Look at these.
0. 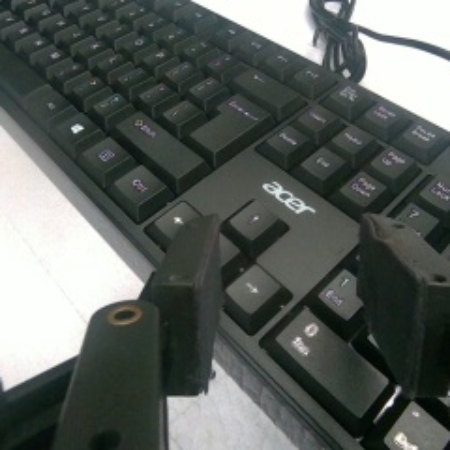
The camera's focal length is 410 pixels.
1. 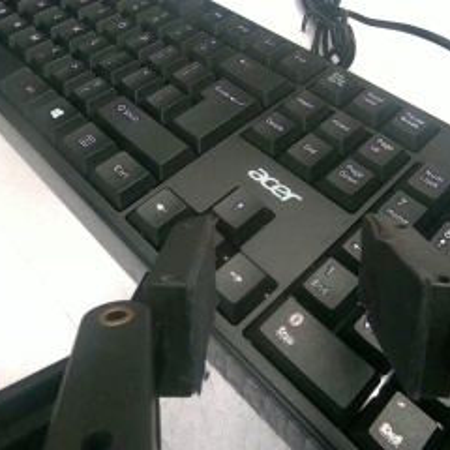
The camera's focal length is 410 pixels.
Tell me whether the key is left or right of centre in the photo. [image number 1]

Right

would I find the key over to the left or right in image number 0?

Right

